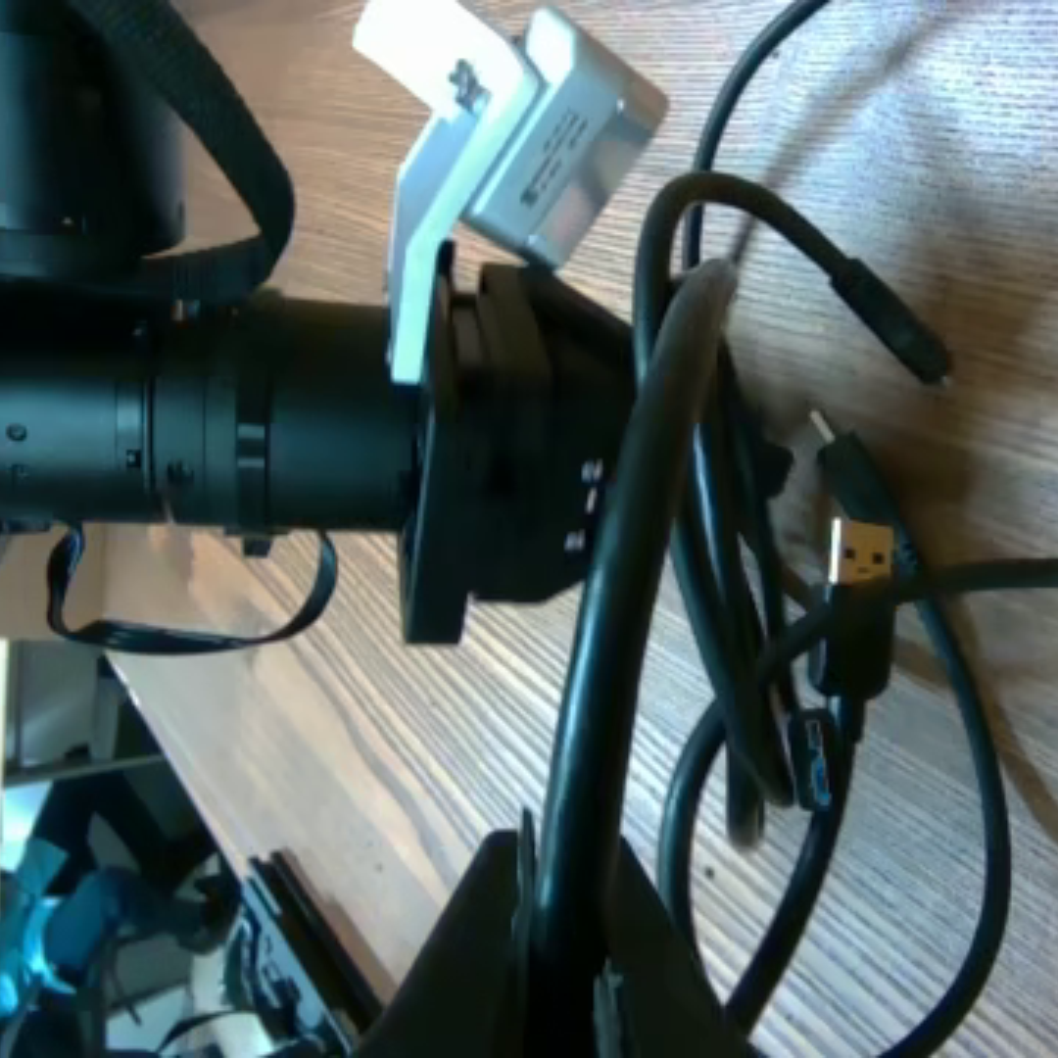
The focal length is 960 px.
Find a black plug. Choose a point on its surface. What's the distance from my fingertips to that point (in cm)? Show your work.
Where the fingertips would meet: at (559, 876), depth ≈ 9.5 cm
Black plug: at (906, 336), depth ≈ 22.6 cm
Forward = object depth − fingertip depth = 22.6 − 9.5 = 13.1 cm
Right of the fingertips ≈ 8.2 cm
Down from the fingertips ≈ -8.0 cm
Distance = √(forward² + right² + down²) = √(13.1² + 8.2² + (-8.0)²) = 17.4 cm
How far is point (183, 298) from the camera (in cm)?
21.0
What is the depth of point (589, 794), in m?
0.075
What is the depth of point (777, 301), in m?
0.275
